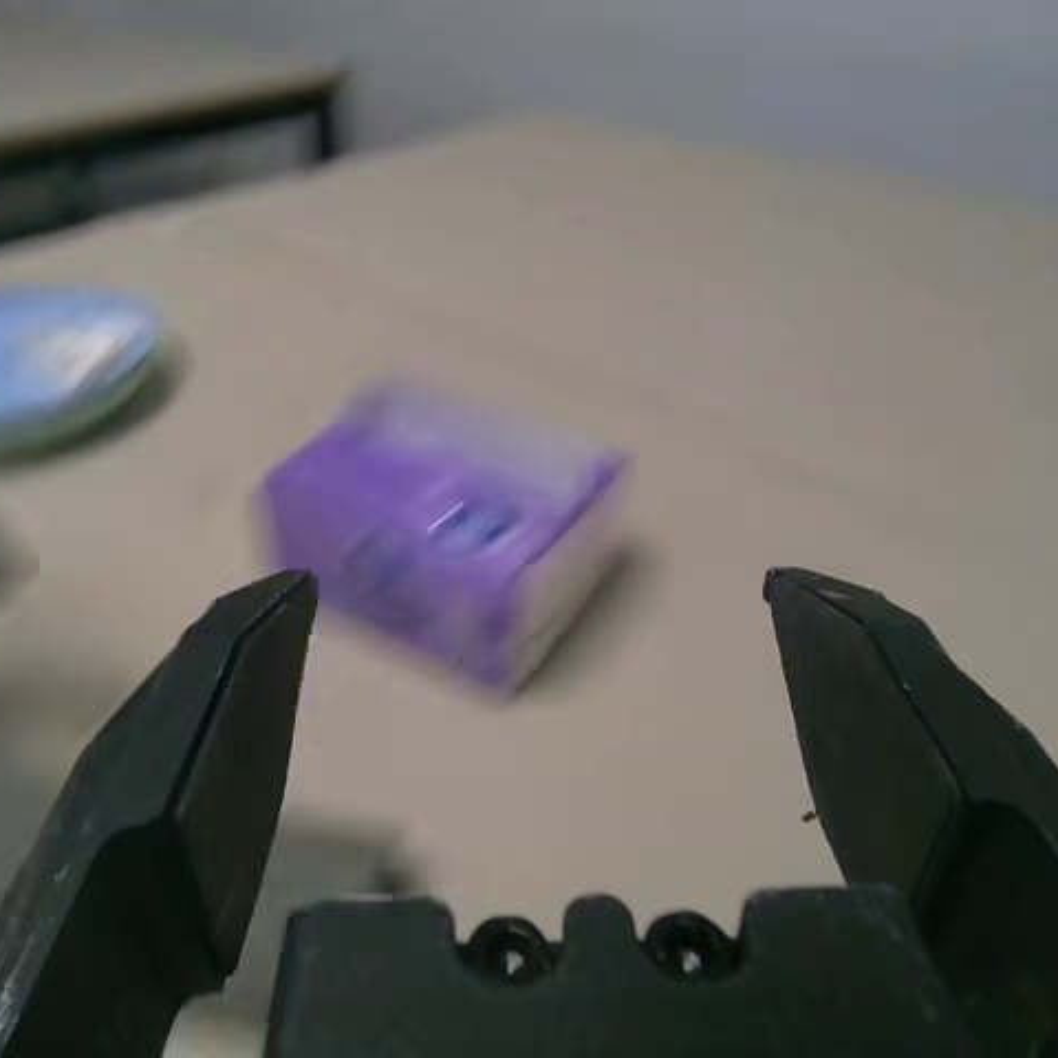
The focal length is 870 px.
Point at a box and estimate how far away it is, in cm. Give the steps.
Pixel: (450, 523)
Edge pixels: (383, 629), (493, 413)
Apparent size = √((493 − 383)² + (629 − 413)²) = 242 px
Real size ≈ 9.6 cm
Distance from the camera = focal length × real size ÷ apparent size = 870 × 9.6 ÷ 242 = 34.5 cm
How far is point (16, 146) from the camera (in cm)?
110.1
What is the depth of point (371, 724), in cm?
32.6
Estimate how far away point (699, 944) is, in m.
0.063
